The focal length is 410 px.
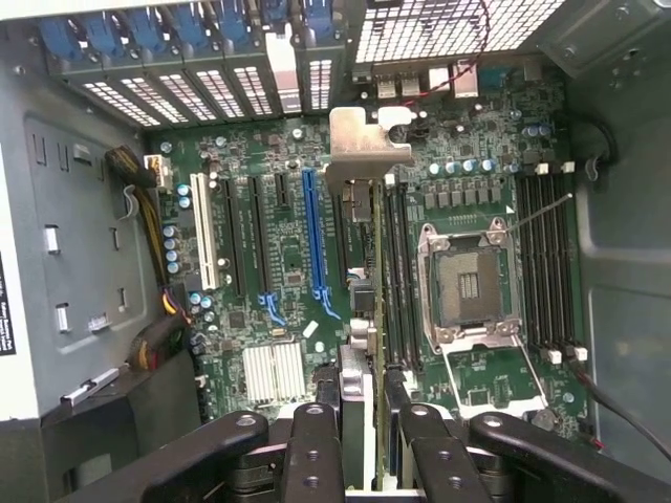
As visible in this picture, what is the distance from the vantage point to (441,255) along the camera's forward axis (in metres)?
0.32

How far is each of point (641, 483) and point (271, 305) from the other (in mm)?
251

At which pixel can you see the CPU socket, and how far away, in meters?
(469,277), 0.321 meters

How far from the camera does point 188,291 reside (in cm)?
31.3

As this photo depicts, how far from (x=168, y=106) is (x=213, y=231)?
0.09 m

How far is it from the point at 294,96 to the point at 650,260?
0.25 metres

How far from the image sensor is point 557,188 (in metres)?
0.32

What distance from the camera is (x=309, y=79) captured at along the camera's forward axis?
24.6cm

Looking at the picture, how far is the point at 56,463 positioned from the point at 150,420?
0.05m

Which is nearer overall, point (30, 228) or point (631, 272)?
point (30, 228)

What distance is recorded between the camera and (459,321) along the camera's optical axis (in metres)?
0.32

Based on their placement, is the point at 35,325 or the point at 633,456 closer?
the point at 35,325

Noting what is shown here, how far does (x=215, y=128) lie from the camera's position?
31.3 cm

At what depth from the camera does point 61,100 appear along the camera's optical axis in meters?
0.21

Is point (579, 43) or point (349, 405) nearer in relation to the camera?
point (349, 405)

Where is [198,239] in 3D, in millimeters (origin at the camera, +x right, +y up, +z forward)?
(-100, 13, 303)

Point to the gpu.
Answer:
(367, 147)

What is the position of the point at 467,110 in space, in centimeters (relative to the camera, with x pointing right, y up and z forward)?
(10.3, 11.3, 31.7)

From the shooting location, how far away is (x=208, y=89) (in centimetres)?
24.5
